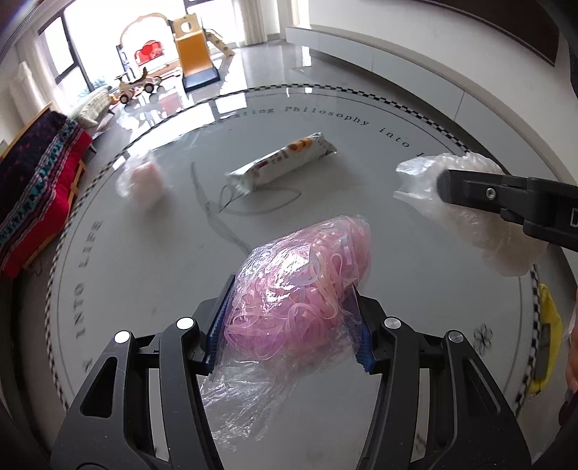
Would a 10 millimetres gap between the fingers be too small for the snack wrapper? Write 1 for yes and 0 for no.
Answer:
1
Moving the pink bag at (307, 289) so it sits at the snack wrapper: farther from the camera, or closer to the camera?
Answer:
Farther
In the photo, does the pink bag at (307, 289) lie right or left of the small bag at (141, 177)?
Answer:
Right
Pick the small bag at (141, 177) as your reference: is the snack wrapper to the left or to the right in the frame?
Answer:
Right
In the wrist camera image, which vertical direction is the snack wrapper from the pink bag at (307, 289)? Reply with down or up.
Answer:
Up
